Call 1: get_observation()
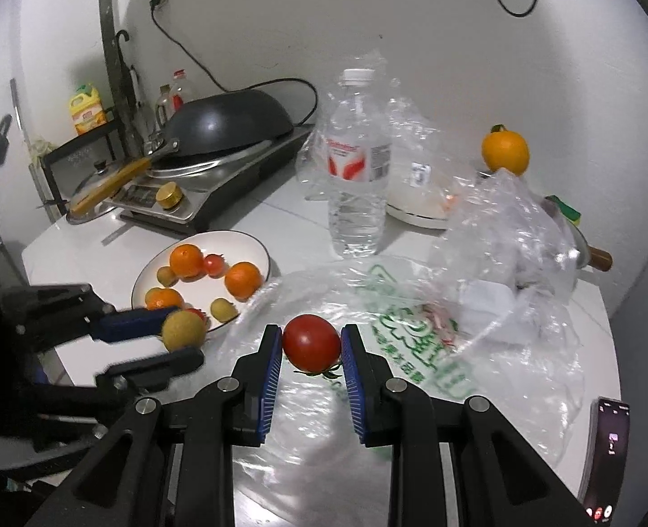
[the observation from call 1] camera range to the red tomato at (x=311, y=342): 12 centimeters
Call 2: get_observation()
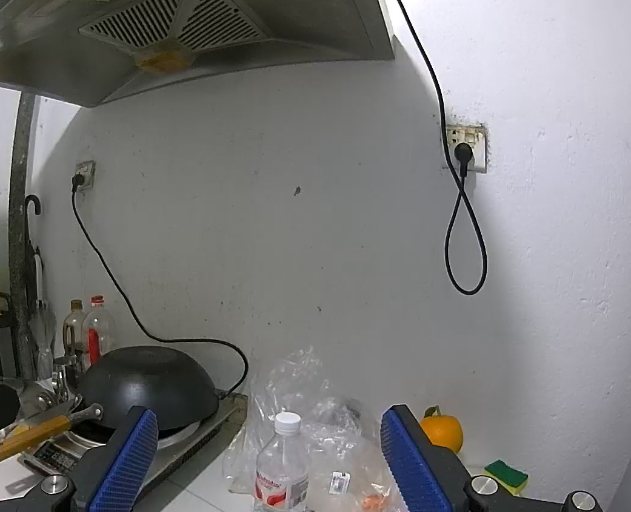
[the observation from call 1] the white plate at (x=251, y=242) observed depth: 34 centimeters
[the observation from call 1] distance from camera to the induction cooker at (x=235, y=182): 43 centimeters
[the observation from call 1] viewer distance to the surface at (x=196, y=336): 13 centimeters
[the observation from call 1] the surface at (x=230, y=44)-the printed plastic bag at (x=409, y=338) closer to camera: The printed plastic bag at (x=409, y=338)
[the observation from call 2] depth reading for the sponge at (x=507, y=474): 58 centimeters
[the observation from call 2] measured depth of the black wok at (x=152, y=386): 60 centimeters
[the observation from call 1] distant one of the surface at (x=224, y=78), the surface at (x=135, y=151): The surface at (x=135, y=151)
